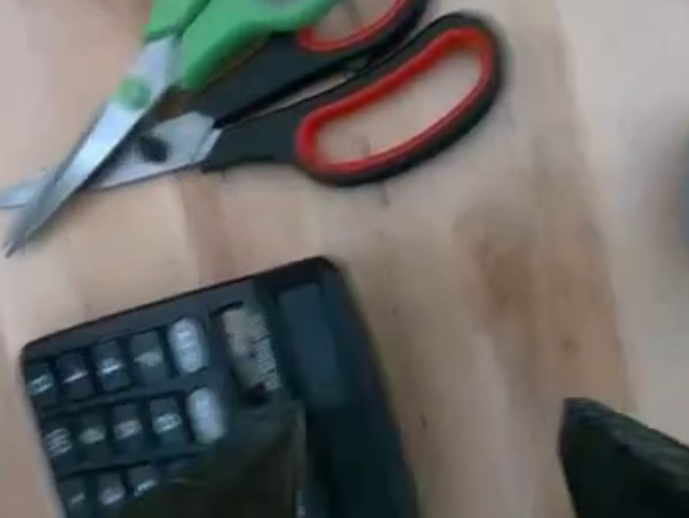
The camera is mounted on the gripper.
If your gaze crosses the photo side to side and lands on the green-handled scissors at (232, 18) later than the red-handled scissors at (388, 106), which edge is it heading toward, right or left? left
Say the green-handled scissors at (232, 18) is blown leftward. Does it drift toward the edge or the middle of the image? the edge
